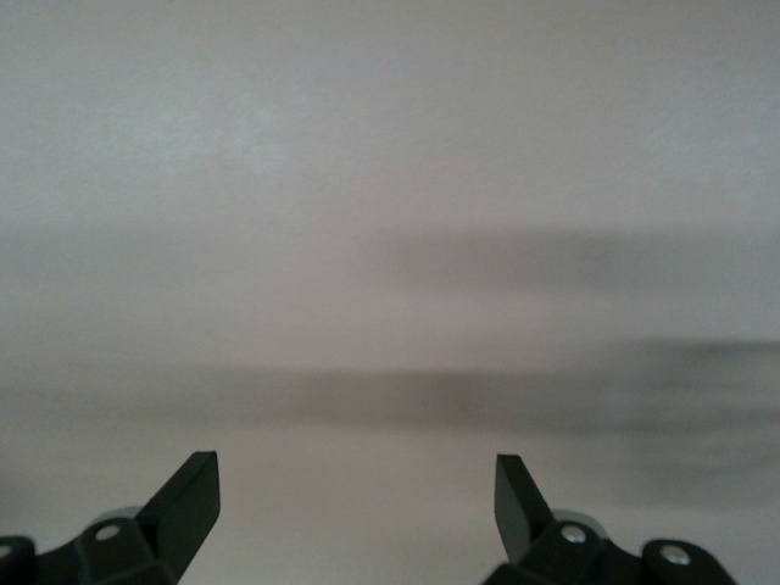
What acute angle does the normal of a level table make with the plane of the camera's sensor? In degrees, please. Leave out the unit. 78
